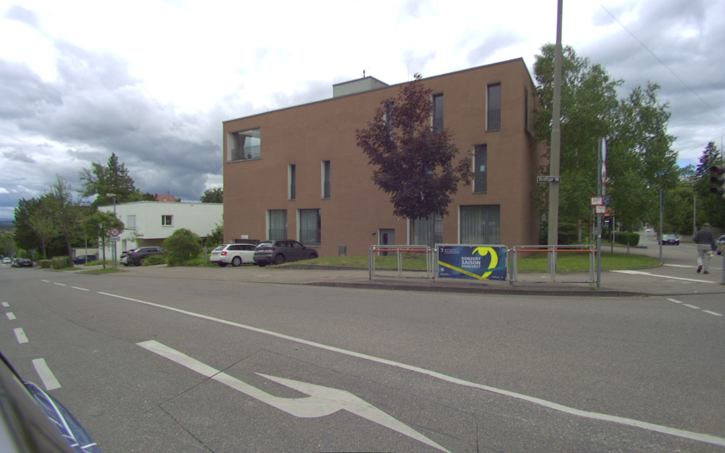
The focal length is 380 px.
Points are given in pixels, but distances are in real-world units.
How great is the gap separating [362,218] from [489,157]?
849 centimetres

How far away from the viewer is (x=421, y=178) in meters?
15.6

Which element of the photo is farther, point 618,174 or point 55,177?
point 55,177

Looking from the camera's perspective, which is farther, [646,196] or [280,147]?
[280,147]

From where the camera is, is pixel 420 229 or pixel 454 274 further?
pixel 420 229

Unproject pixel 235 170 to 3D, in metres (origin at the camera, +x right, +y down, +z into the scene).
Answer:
(-9.86, -4.34, 30.65)

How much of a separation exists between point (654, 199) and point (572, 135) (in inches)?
184

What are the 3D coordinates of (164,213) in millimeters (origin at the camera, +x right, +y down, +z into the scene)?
(-25154, -1444, 49251)

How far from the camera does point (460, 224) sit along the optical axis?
21221mm

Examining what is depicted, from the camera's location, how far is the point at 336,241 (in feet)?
83.4

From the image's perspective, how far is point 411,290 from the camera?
10.5 metres

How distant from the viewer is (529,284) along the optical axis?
9.88 meters

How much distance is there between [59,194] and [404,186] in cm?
3531

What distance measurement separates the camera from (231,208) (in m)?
31.0

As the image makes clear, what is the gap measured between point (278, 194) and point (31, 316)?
2038cm

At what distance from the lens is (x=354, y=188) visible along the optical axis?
24.6 m

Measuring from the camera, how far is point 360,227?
958 inches

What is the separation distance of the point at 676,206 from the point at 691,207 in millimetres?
641

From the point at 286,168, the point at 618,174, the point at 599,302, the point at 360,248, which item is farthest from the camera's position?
the point at 286,168

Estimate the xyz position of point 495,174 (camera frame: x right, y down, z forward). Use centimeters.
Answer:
(730, -257, 1981)

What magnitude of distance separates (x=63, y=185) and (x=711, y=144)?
369ft

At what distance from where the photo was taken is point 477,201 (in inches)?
800

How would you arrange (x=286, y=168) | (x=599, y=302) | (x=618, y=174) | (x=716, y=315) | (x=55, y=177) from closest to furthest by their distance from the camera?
1. (x=716, y=315)
2. (x=599, y=302)
3. (x=618, y=174)
4. (x=286, y=168)
5. (x=55, y=177)
